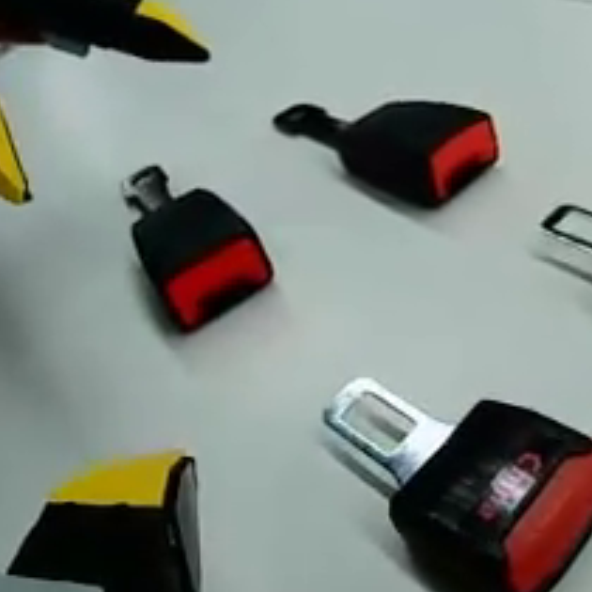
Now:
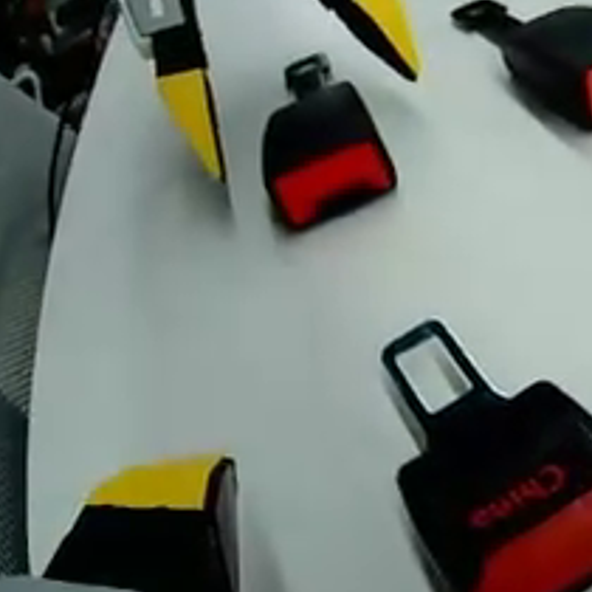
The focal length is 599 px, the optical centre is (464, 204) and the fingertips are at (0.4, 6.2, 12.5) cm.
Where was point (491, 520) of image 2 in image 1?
[495, 508]
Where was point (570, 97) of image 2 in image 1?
[415, 180]
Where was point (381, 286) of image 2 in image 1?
[290, 364]
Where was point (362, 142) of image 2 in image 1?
[238, 238]
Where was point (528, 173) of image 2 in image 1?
[388, 250]
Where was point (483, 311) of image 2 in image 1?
[396, 364]
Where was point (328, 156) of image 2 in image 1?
[209, 255]
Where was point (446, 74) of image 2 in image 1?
[282, 177]
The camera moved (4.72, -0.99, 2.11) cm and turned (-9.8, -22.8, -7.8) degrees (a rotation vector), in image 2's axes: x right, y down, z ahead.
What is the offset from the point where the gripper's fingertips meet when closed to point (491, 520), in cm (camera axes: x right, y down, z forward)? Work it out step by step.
Same point in image 1: (495, 508)
Lens distortion: large, but it has little effect on this depth
Corrected for the turn = (495, 508) rotated by (9.8, 22.8, 7.8) degrees = (703, 426)
Parallax in x = 703 − 491 = 212 px
Pixels from centre = 703 − 464 = 239 px
Depth = (focal length × move right − pixels from centre × move ahead) / parallax = (599 × 4.72 − 239 × 2.11) / 212 = (2827.28 − 504.29) / 212 = 2322.99 / 212 = 11.0 cm
Right of the camera ≈ 0.6 cm
Down from the camera ≈ 6.4 cm
Offset = (right, down, depth) − fingertips = (0.6, 6.4, 11.0) − (0.4, 6.2, 12.5) = (0.2, 0.2, -1.5) cm
Between the fingers? yes
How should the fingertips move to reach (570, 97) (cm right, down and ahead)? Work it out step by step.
Same point in image 1: (415, 180)
Lens distortion: small
Corrected for the turn = (415, 180) rotated by (9.8, 22.8, 7.8) degrees = (673, 81)
Parallax in x = 673 − 570 = 103 px
Pixels from centre = 673 − 464 = 209 px
Depth = (focal length × move right − pixels from centre × move ahead) / parallax = (599 × 4.72 − 209 × 2.11) / 103 = (2827.28 − 440.99) / 103 = 2386.29 / 103 = 23.2 cm
Right of the camera ≈ 4.2 cm
Down from the camera ≈ -4.3 cm
Offset = (right, down, depth) − fingertips = (4.2, -4.3, 23.2) − (0.4, 6.2, 12.5) = (3.8, -10.5, 10.7) cm
Between the fingers? no
